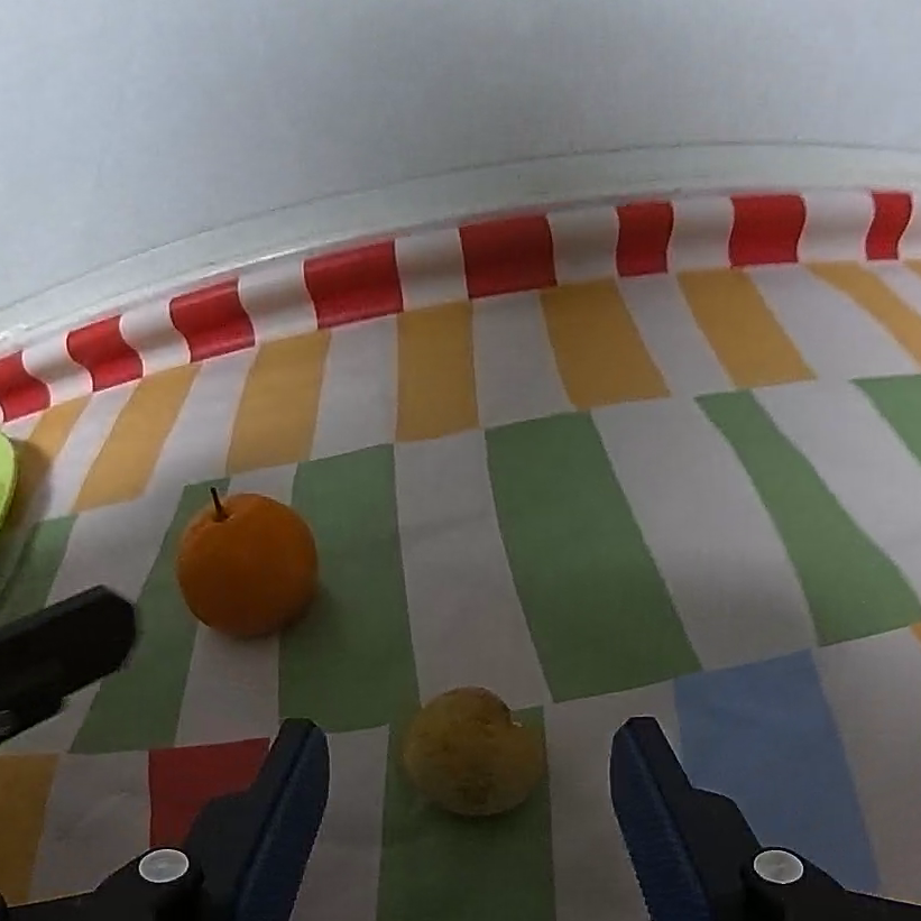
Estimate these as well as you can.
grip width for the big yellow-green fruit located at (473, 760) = 0.03 m
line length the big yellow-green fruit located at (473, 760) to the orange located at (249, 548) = 0.08 m
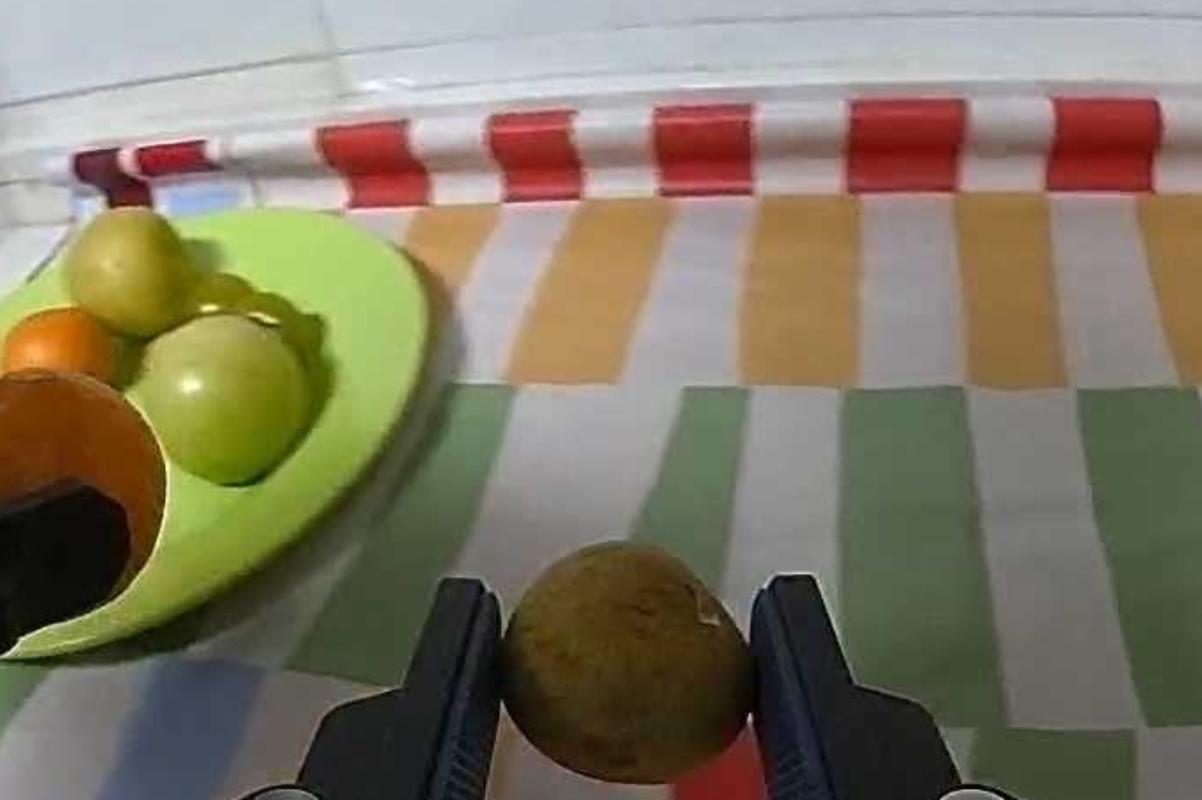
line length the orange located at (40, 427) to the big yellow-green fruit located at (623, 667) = 0.09 m
